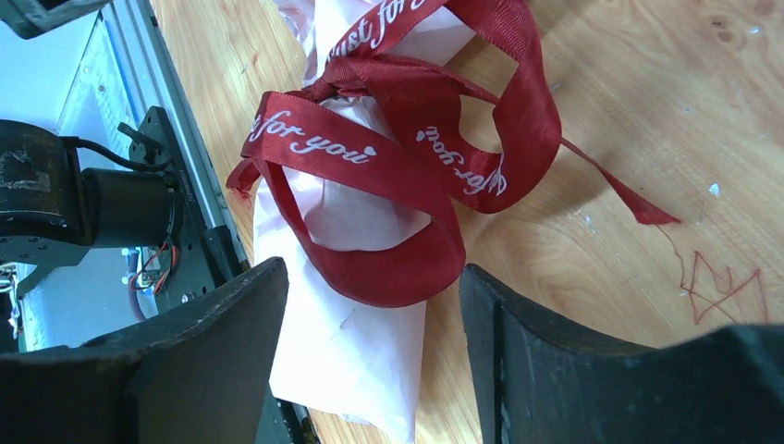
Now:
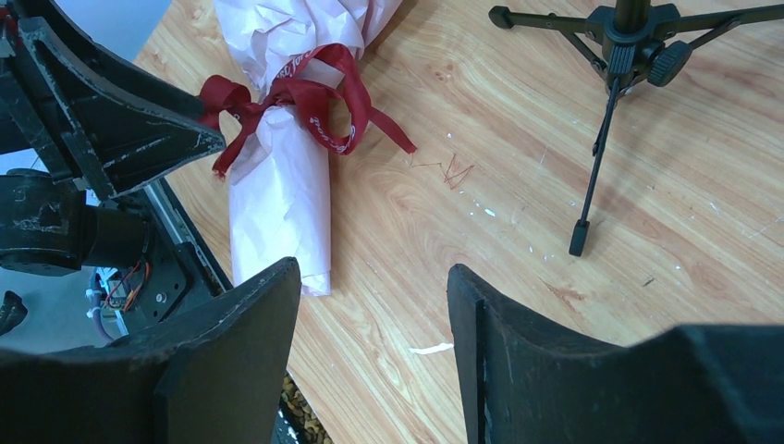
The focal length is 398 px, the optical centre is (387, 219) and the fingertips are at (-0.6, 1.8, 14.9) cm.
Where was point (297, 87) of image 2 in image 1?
[380, 75]
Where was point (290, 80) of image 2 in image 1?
[366, 59]
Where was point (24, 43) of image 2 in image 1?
out of view
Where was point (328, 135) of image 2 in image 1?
[456, 148]
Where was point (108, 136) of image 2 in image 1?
out of view
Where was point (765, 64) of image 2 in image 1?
out of view
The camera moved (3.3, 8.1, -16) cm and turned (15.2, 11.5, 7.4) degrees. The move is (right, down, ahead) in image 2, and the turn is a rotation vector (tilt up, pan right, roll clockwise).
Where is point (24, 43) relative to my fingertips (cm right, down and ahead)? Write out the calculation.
In image 1: out of view, so can't triangulate
Depth by eye ≈ 18.3 cm
Right of the camera ≈ -16.9 cm
Down from the camera ≈ -8.2 cm
From the fingertips = (right, down, depth) − fingertips = (-16.9, -8.2, 18.3) − (-0.6, 1.8, 14.9) = (-16.3, -10.0, 3.4) cm
Between the fingers? no
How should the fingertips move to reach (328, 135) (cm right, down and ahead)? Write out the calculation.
In image 1: (456, 148)
Lens distortion: small
Corrected for the turn = (456, 148) rotated by (-15.2, -11.5, -7.4) degrees = (372, 252)
Parallax in y = 252 − 135 = 117 px
Pixels from centre = 252 − 219 = 33 px
Depth = (focal length × move down − pixels from centre × move ahead) / parallax = (398 × 8.1 − 33 × (-16)) / 117 = (3223.8 − (-528)) / 117 = 3751.8 / 117 = 32.1 cm
Right of the camera = (x − centre x) × depth / focal length = (328 − 387) × 32.1 / 398 = -4.8 cm
Down from the camera = (y − centre y) × depth / focal length = (135 − 219) × 32.1 / 398 = -6.8 cm
From the fingertips = (right, down, depth) − fingertips = (-4.8, -6.8, 32.1) − (-0.6, 1.8, 14.9) = (-4.2, -8.6, 17.2) cm
Between the fingers? no
